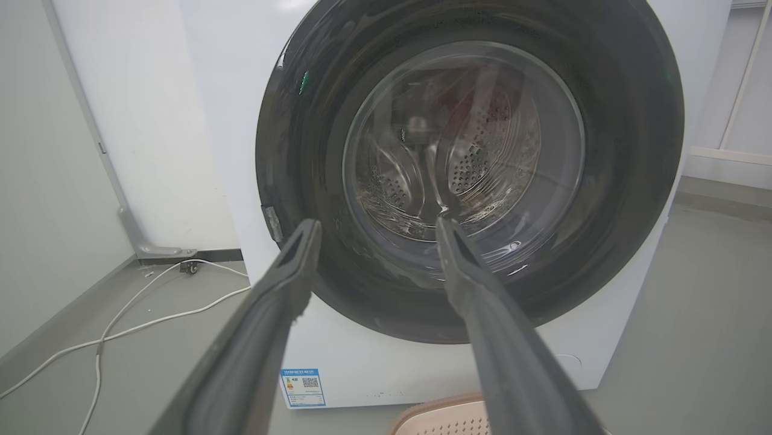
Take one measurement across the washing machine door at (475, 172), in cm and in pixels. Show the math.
True size ~ 48.8 cm
Edges: (256, 172), (677, 172)
Size in pixels = 677 - 256 = 421 px
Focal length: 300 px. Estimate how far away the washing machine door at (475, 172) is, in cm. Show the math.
Distance = focal length * true size / size in pixels = 300 * 48.8 / 421 = 34.8 cm
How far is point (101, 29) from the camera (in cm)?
78.6
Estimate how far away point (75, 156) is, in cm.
84.8
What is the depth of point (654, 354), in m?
0.653
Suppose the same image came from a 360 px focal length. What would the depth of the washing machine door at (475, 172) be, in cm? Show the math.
Distance = focal length * true size / size in pixels = 360 * 48.8 / 421 = 41.7 cm
